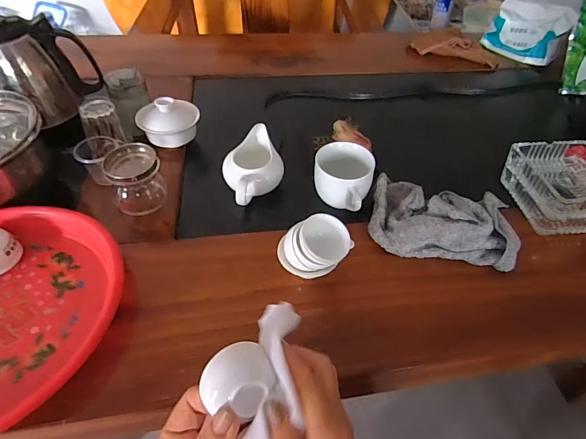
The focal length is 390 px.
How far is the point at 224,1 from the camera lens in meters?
1.54

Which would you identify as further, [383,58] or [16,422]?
[383,58]

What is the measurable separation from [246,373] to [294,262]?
151mm

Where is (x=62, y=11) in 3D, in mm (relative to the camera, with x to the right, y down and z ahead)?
(-894, -818, 1570)

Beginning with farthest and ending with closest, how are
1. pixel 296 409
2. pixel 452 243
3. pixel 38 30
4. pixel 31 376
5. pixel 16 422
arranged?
1. pixel 38 30
2. pixel 452 243
3. pixel 31 376
4. pixel 16 422
5. pixel 296 409

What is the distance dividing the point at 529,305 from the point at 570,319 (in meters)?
0.04

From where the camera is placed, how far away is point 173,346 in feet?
1.34

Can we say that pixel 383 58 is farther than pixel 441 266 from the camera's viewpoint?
Yes

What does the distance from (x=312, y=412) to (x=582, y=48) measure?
84.5 cm

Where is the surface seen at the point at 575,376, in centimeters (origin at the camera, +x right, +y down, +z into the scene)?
(77.9, 43.2, 101.3)

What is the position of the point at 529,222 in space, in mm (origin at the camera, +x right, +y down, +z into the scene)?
(315, 4, 486)

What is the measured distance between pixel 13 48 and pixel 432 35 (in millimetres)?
764

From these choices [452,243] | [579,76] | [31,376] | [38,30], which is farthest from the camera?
[579,76]

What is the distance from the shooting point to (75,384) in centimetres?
37.7

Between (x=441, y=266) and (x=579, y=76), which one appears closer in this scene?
(x=441, y=266)

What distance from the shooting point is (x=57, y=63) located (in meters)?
0.59

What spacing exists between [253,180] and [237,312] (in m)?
0.17

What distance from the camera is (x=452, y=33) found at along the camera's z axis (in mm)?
805

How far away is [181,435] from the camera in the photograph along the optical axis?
287 mm

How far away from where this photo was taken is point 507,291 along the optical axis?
426 millimetres

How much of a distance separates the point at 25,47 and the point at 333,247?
0.51 meters

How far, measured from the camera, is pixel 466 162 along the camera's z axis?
0.59m

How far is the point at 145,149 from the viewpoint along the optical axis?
49.5cm
